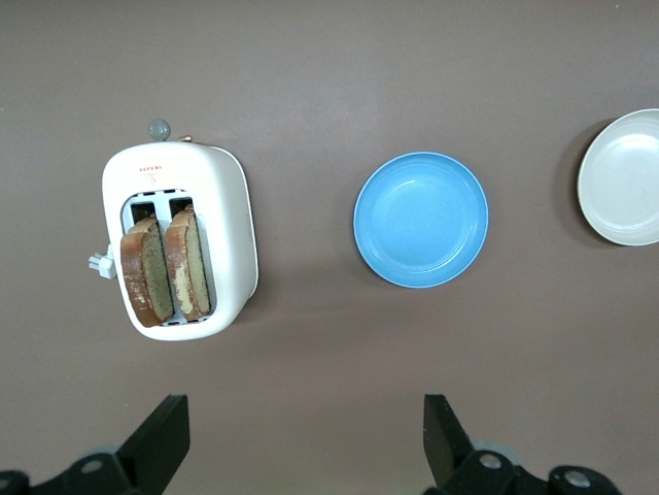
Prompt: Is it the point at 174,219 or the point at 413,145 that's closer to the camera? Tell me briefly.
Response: Going with the point at 174,219.

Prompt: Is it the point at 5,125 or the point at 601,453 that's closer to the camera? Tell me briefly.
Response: Going with the point at 5,125.

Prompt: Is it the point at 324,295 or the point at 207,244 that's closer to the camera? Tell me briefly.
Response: Going with the point at 207,244.

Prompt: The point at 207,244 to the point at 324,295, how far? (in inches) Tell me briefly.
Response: Just about 9.1 inches.

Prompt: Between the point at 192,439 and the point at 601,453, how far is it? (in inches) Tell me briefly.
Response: Roughly 27.6 inches in a straight line.

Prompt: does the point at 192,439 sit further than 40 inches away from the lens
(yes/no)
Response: No

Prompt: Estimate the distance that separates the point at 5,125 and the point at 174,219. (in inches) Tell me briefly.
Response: Approximately 14.2 inches.

